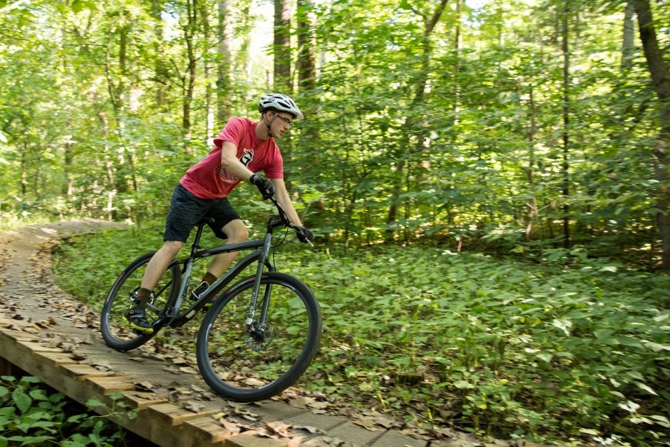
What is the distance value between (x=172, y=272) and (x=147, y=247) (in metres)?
5.02

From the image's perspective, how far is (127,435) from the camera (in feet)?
10.1

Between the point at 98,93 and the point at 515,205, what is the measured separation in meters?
21.2

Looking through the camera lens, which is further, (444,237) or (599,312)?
(444,237)

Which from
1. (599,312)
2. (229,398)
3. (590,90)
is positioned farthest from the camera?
(590,90)

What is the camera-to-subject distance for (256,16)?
11289mm

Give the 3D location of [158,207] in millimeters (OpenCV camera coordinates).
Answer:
(-3926, -350, 10391)

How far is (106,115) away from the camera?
54.5 ft

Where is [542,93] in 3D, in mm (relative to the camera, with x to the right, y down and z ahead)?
(3648, -2275, 8195)

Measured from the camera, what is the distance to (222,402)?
10.1ft

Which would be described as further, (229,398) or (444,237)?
(444,237)

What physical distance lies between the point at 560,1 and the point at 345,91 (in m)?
3.55

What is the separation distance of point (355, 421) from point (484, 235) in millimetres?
5323

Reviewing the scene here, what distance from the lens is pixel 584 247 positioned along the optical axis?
7.47 m

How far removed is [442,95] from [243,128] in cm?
547

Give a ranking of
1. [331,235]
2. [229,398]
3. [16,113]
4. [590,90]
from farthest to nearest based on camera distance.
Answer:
[16,113], [331,235], [590,90], [229,398]

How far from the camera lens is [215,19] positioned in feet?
36.1

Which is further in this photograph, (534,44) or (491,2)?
(491,2)

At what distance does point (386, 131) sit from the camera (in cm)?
802

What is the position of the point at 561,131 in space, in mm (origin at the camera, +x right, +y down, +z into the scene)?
(3440, -1404, 7102)

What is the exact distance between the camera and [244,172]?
3488mm

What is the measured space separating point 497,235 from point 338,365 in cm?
419

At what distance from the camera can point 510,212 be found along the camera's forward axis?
7.73 metres
